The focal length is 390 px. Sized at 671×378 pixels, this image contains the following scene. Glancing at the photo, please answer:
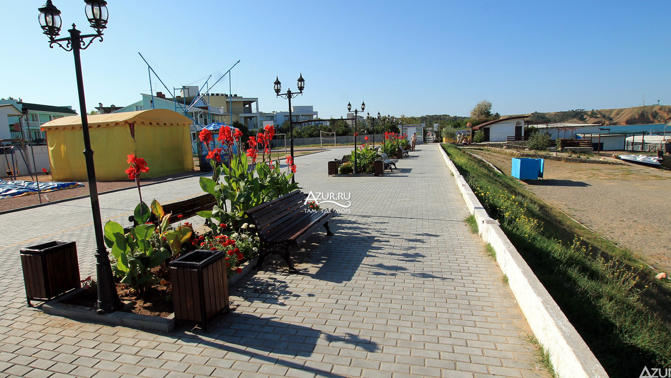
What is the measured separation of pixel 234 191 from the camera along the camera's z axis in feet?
19.0

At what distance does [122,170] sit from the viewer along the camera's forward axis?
17.0m

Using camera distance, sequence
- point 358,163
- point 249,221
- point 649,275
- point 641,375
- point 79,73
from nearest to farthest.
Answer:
point 641,375 < point 79,73 < point 249,221 < point 649,275 < point 358,163

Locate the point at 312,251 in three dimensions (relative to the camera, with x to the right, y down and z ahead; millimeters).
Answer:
(-363, 974, 6045)

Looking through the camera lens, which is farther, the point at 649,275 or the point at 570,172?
the point at 570,172

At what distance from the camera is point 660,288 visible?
23.0ft

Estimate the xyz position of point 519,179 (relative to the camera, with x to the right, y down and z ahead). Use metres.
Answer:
(11.02, -0.58, 23.64)

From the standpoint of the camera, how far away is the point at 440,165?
21.0 m

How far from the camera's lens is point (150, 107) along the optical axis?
5279cm

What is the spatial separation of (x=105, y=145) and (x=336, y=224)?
13.9 metres

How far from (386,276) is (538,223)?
614 centimetres

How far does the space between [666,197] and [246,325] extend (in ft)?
69.0

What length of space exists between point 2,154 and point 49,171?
2.42 meters

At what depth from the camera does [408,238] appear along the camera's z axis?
263 inches

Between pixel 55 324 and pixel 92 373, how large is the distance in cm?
125

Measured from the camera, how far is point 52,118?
154ft

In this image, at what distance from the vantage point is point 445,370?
295 centimetres

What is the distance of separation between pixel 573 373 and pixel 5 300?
572cm

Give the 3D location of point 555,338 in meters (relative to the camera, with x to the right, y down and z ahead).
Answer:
(1.61, 1.10, 2.90)

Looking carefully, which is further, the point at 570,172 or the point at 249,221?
the point at 570,172

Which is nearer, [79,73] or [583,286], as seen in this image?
[79,73]

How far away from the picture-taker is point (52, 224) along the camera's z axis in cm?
865

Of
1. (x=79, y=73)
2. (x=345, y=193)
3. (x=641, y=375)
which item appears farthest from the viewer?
(x=345, y=193)
